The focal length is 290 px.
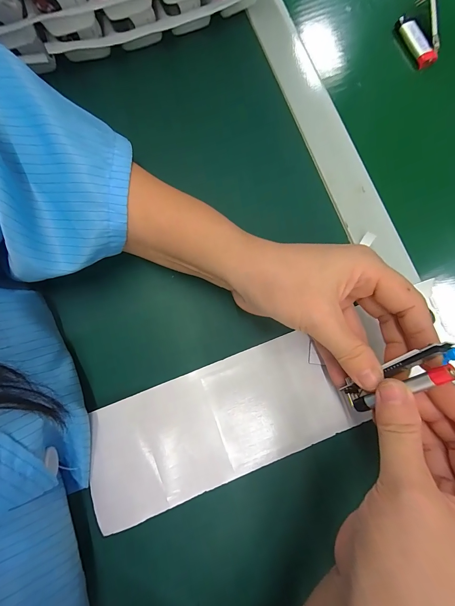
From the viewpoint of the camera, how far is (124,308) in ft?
0.779

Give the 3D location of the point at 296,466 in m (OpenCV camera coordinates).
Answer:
(0.049, 0.117, 0.206)

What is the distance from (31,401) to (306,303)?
0.519ft

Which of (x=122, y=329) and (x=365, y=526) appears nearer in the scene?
(x=365, y=526)

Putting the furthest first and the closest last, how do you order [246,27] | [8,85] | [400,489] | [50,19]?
[246,27] > [50,19] > [8,85] > [400,489]

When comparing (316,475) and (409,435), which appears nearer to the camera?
(409,435)

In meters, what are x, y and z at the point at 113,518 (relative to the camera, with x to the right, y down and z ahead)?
(-0.078, 0.147, 0.197)

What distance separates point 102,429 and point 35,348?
7.3 cm

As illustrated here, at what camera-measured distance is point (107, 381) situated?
0.218 metres

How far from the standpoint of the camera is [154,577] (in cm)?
19.5

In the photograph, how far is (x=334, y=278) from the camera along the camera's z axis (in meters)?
0.164

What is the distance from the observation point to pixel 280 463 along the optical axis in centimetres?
20.7

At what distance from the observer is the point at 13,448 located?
0.148 m

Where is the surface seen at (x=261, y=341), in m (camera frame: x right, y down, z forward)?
(0.026, 0.030, 0.223)

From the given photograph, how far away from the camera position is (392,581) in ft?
0.377

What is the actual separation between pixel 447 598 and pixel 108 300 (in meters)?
0.249

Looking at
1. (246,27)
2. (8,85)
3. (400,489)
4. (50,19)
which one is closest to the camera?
(400,489)

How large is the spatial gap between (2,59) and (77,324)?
0.175 metres

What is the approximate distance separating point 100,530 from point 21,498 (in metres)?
0.074

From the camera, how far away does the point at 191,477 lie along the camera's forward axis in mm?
206

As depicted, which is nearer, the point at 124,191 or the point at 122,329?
the point at 124,191

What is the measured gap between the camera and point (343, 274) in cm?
16.5

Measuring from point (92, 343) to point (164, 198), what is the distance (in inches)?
5.03
